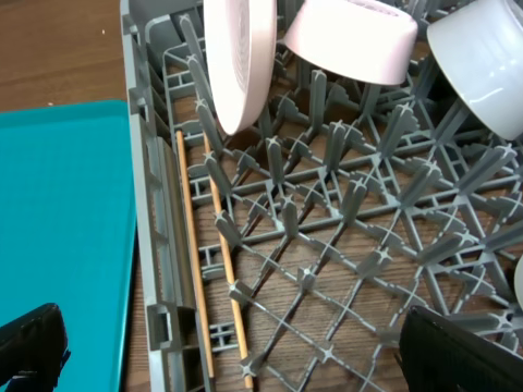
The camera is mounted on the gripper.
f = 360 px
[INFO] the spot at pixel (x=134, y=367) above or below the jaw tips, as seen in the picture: below
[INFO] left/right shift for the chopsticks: left: 1.4 in
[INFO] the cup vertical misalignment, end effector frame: up: 2.2 in
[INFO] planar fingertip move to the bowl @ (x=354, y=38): right: 3.8 in, then up: 2.7 in
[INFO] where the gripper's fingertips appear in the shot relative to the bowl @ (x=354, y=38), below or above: below
